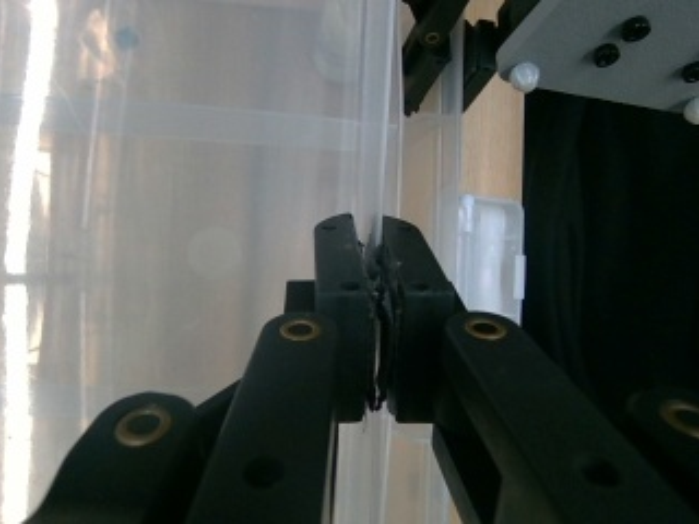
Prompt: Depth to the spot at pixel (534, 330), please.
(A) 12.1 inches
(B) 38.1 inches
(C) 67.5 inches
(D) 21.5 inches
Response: A

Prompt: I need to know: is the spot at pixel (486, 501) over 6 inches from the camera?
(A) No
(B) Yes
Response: A

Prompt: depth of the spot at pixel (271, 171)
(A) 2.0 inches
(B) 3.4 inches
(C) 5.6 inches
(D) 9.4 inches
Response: D

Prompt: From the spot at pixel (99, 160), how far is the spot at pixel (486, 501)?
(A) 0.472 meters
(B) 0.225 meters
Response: B

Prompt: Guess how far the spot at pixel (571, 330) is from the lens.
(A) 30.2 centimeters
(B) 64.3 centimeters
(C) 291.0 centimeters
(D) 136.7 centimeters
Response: A

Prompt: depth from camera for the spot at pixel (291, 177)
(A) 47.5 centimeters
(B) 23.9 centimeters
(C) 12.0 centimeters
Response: B

